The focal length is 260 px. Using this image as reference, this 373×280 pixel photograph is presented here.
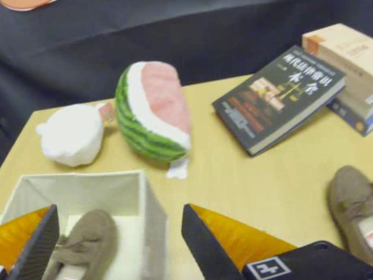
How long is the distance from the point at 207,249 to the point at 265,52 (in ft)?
2.593

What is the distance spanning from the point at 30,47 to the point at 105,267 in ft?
2.476

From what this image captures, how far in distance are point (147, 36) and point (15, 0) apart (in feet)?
1.480

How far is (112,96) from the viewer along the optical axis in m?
0.820

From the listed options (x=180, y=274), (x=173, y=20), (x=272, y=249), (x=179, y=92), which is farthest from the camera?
(x=173, y=20)

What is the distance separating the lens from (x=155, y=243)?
298mm

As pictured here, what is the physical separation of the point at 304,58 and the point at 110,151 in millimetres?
520

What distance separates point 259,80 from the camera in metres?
0.564

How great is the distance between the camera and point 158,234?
32.9 centimetres

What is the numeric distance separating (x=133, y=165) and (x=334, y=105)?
0.496m

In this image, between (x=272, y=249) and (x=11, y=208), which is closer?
(x=272, y=249)

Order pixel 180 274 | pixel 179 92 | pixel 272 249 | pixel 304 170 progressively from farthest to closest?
pixel 179 92, pixel 304 170, pixel 180 274, pixel 272 249

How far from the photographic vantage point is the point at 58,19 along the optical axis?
0.606m

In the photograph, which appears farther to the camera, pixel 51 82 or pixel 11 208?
pixel 51 82

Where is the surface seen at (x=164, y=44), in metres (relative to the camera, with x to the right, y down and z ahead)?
(-0.057, -0.324, 0.713)

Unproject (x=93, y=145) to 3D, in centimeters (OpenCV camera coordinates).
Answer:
(-19.0, 1.6, 50.5)

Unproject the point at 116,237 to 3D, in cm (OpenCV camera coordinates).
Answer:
(-10.2, 18.4, 37.4)

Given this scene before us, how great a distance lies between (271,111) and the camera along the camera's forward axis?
1.660 ft

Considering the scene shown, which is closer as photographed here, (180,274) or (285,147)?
(180,274)

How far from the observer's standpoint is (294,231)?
0.364 meters

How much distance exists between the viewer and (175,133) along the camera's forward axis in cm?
45.8

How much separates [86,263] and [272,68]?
23.01 inches

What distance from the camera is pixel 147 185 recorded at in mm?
313
